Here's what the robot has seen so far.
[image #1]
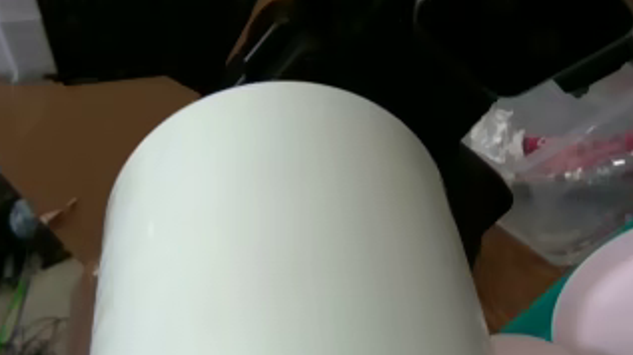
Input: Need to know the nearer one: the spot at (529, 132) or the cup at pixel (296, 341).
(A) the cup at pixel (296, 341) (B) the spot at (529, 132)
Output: A
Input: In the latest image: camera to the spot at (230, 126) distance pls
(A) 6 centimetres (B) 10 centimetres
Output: B
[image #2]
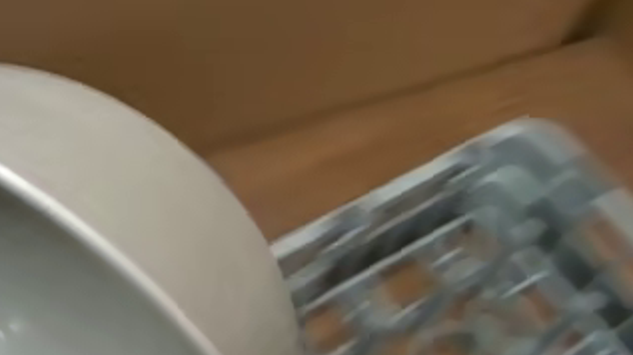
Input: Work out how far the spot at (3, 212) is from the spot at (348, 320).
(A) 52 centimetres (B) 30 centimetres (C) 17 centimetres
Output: B
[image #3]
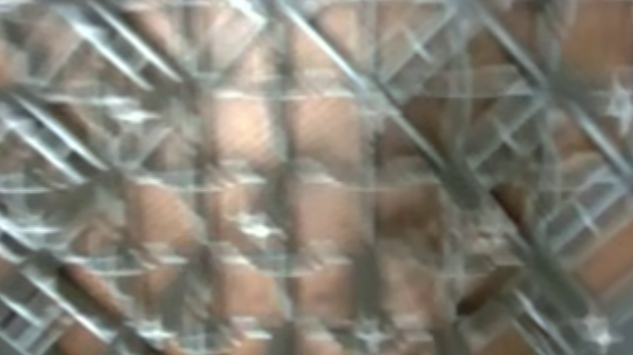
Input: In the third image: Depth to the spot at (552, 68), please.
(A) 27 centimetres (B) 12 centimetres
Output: A
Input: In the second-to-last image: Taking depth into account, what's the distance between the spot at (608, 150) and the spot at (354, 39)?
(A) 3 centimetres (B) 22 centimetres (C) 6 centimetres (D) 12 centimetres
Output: B
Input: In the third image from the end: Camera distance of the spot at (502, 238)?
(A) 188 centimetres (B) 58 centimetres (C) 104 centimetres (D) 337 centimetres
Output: B
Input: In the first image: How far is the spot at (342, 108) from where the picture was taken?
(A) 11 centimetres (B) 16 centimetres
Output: A
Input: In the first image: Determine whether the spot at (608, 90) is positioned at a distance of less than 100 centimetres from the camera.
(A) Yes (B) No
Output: A
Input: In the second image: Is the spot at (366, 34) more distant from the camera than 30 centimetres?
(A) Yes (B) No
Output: A
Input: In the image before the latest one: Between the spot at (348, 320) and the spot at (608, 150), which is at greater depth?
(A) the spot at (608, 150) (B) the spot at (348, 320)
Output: A
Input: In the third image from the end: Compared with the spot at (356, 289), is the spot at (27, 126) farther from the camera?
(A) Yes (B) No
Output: A
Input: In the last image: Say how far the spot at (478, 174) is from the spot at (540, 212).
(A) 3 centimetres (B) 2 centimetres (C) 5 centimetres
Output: A
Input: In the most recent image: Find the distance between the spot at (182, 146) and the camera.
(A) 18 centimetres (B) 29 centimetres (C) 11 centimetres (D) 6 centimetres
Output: B
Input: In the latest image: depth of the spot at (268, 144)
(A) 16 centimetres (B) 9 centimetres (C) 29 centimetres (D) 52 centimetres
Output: C
